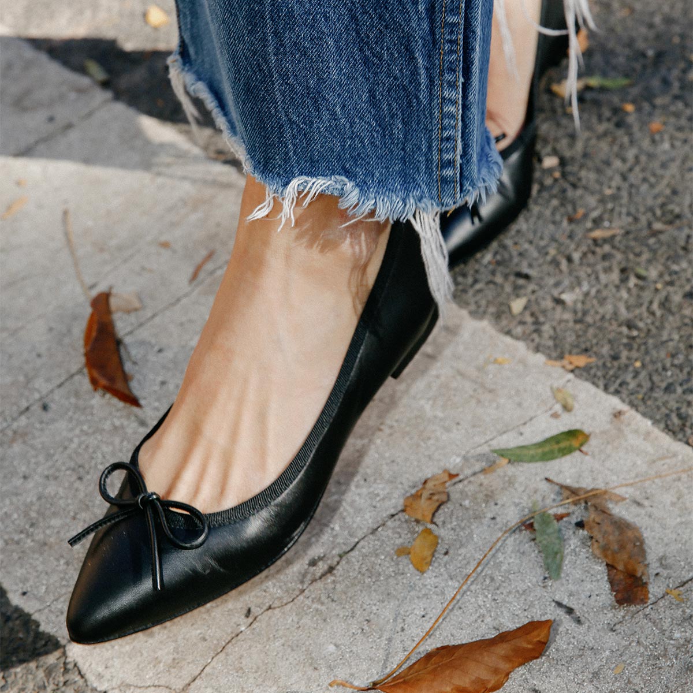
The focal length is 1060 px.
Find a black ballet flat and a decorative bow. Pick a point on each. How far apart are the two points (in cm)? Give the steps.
Black ballet flat: at (264, 526), depth ≈ 48.9 cm
Decorative bow: at (149, 512), depth ≈ 47.7 cm
Gap in the image plane ≈ 5.1 cm
Depth gap = 48.9 − 47.7 = 1.2 cm
Total distance = √(gap in the image plane² + depth gap²) = √(5.1² + 1.2²) = 5.2 cm
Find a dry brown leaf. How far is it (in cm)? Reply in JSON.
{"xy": [614, 545], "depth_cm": 49.7}
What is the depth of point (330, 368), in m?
0.51
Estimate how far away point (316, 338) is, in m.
0.50
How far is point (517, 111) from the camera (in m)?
0.63
